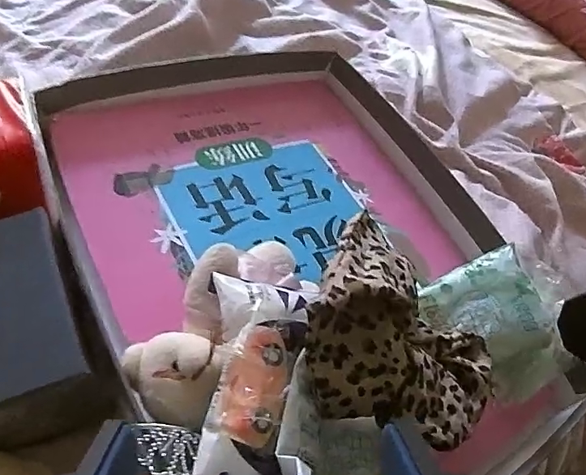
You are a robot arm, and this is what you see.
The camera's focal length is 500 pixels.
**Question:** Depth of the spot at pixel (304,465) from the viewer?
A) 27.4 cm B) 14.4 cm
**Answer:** B) 14.4 cm

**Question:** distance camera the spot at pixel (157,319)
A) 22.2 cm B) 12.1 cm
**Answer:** A) 22.2 cm

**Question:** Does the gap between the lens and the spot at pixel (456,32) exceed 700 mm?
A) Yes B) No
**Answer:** B) No

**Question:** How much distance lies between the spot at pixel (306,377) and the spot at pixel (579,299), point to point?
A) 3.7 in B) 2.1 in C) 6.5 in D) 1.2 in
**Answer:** A) 3.7 in

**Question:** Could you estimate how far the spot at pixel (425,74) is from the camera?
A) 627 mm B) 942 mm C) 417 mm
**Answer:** C) 417 mm

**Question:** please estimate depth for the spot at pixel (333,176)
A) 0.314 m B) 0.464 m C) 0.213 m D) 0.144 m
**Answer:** A) 0.314 m

